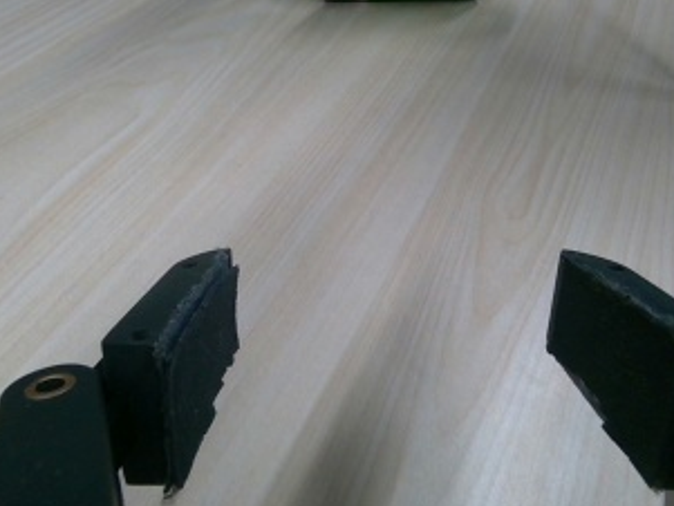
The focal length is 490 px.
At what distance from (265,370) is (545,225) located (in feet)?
0.421

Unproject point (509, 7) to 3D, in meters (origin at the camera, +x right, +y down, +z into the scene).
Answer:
(0.106, -0.150, 0.293)

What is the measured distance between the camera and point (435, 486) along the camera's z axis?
140mm

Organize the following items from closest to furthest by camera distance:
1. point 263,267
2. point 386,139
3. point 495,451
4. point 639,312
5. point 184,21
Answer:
point 639,312 < point 495,451 < point 263,267 < point 386,139 < point 184,21

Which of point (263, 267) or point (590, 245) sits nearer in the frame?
point (263, 267)

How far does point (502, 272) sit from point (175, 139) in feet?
0.466

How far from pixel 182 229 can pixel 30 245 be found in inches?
1.98

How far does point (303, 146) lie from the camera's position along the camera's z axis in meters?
0.209

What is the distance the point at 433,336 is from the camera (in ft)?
0.547

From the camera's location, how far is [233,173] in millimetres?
196

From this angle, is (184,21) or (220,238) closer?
(220,238)

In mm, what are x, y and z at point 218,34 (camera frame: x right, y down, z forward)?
(-59, -109, 244)

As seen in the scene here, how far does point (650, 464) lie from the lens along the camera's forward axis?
7.2cm

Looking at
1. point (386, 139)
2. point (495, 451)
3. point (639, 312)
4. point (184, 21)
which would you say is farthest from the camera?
point (184, 21)

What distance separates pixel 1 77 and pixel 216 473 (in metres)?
0.192

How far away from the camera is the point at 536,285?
0.600 ft

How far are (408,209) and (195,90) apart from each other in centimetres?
11.0

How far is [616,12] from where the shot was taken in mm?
307

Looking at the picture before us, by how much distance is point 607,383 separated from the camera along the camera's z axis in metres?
0.082

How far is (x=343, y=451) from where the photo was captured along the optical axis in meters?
0.143

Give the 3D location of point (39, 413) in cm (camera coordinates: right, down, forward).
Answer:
(-3.7, 2.0, 6.1)

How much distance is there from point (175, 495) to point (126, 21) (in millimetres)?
219

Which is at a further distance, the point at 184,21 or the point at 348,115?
the point at 184,21
